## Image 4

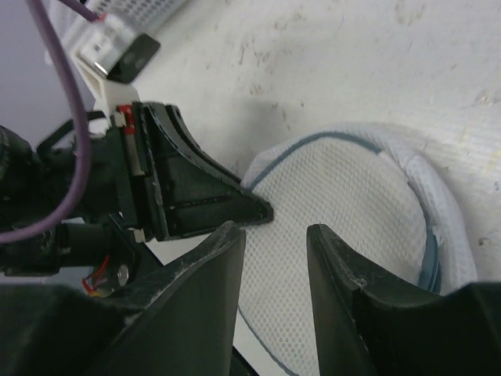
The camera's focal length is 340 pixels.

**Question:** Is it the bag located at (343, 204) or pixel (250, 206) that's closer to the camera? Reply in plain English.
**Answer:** Checking the bag located at (343, 204) against pixel (250, 206), the one with less depth is the bag located at (343, 204).

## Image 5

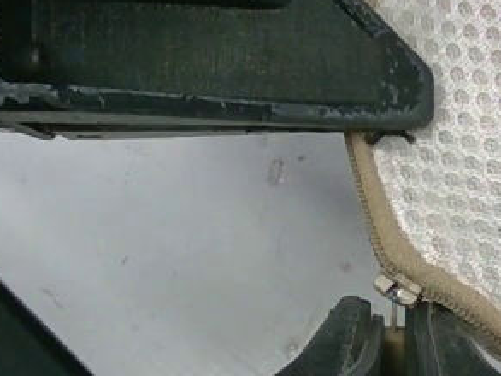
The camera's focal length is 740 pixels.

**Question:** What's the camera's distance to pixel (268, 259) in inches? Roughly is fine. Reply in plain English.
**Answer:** The z-distance from the camera to pixel (268, 259) is 12 inches.

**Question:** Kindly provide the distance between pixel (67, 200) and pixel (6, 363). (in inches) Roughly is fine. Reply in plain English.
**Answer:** The estimated distance from pixel (6, 363) to pixel (67, 200) is 3 inches.

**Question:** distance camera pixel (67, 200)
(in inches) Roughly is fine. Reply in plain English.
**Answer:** Along the camera's viewing axis, pixel (67, 200) is 14 inches out.

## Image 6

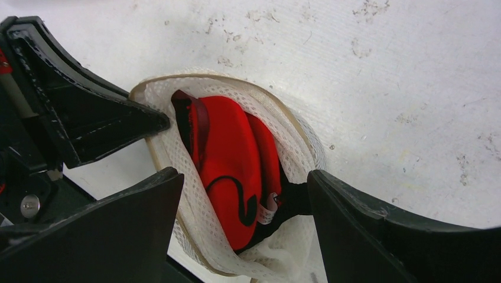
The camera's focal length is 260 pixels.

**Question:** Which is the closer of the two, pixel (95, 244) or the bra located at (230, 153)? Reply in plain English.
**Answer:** For pixel (95, 244) versus the bra located at (230, 153), closer to the camera is pixel (95, 244).

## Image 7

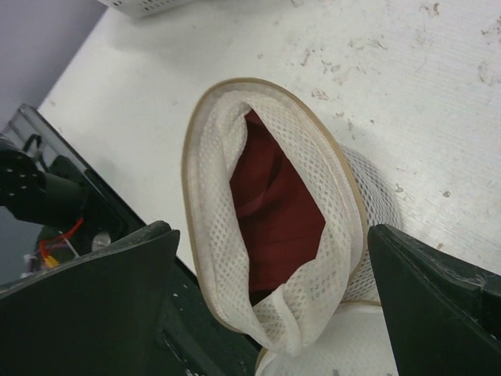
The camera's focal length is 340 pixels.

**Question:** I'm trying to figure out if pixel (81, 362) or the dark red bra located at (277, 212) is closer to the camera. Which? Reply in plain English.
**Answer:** Between pixel (81, 362) and the dark red bra located at (277, 212), the lens is nearest to pixel (81, 362).

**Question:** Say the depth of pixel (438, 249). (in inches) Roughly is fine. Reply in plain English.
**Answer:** Along the camera's viewing axis, pixel (438, 249) is 10 inches out.

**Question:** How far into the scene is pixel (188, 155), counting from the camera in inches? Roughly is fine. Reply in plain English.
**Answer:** Looking through the camera, pixel (188, 155) is about 11 inches away.

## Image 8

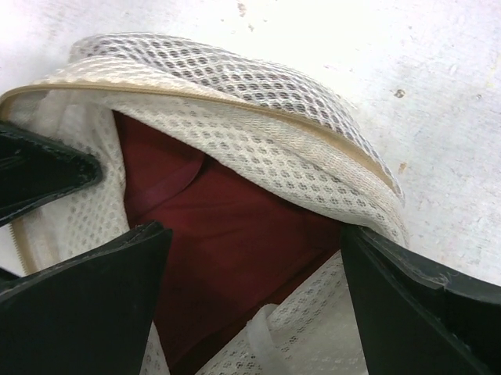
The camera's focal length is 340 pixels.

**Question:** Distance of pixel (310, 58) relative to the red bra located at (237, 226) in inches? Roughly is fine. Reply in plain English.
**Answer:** Pixel (310, 58) lies at a distance from the red bra located at (237, 226) of about 4 inches.

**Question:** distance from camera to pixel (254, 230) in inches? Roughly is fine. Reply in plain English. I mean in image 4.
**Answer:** Relative to the camera, pixel (254, 230) sits at a depth of 11 inches.

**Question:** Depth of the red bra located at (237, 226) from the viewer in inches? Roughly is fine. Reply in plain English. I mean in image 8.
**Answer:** The red bra located at (237, 226) lies at roughly 7 inches from the camera.

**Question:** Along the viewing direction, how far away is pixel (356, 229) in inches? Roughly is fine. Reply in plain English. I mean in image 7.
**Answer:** Pixel (356, 229) sits 8 inches from the camera.

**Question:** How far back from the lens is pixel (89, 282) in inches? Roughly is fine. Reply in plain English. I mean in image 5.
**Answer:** Pixel (89, 282) lies at roughly 13 inches from the camera.

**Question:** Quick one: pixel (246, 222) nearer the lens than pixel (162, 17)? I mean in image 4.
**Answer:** Yep

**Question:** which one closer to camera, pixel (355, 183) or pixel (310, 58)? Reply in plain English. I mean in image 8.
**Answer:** Of the two, pixel (355, 183) and pixel (310, 58), the one nearest the camera is pixel (355, 183).

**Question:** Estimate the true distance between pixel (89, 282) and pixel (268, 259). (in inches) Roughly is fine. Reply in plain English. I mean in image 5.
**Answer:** The straight-line distance between pixel (89, 282) and pixel (268, 259) is 3 inches.

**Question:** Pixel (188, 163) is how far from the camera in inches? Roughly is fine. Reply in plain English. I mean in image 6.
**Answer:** The distance from the camera to pixel (188, 163) is 9 inches.

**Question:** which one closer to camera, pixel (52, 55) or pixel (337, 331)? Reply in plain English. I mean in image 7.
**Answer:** Of pixel (52, 55) and pixel (337, 331), nearest the camera position is pixel (337, 331).

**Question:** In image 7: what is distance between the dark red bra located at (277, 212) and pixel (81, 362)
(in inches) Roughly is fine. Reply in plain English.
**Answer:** Measured in 3D, the distance from the dark red bra located at (277, 212) to pixel (81, 362) is 9 inches.

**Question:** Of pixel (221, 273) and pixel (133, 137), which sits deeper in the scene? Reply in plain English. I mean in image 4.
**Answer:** Between pixel (221, 273) and pixel (133, 137), the one lying at greater depth is pixel (133, 137).

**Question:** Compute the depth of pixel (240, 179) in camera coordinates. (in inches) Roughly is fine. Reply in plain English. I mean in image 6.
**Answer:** Pixel (240, 179) is at a depth of 7 inches.

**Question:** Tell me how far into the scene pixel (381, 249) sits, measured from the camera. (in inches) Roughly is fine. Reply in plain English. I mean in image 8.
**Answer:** From the lens, pixel (381, 249) is about 4 inches away.

